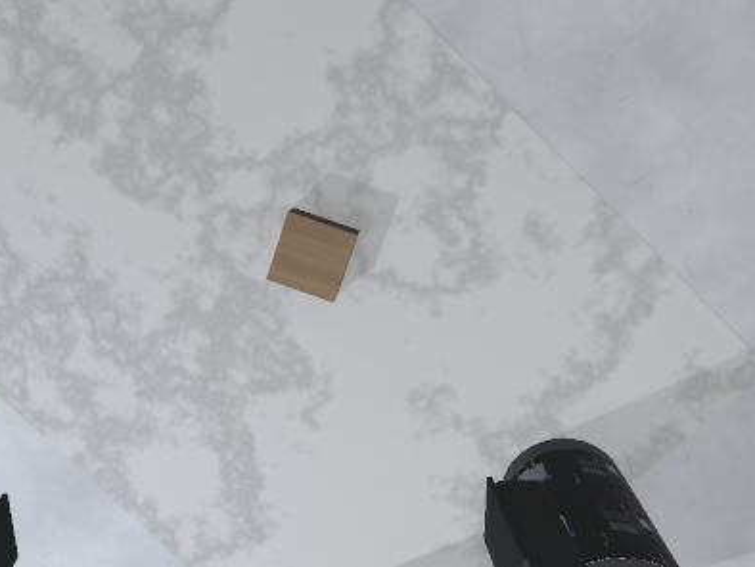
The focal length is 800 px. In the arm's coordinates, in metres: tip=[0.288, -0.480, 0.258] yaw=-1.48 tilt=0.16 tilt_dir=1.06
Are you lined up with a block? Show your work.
Block: at (313, 253)
Spot straight below the gripper: (362, 243)
Error right in the image ≈ -0.024 m
Error up in the image ≈ -0.002 m
Image right, in the arm's axes = (cos(yaw), sin(yaw)) = (cos(-1.48), sin(-1.48)) = (0.091, -0.996)
Image up, in the arm's axes = (-sin(yaw), cos(yaw)) = (0.996, 0.091)
Move = error right * image right + error up * image up = -0.024 * (0.091, -0.996) + (-0.002) * (0.996, 0.091) = (-0.004, 0.024) m
New position = tip + move = (0.288, -0.480) + (-0.004, 0.024) = (0.284, -0.456) m
Distance to move = sqrt((-0.004)^2 + 0.024^2) = 0.024 m
Lined up (within 0.02 m)? 0.024 >= 0.02, so no
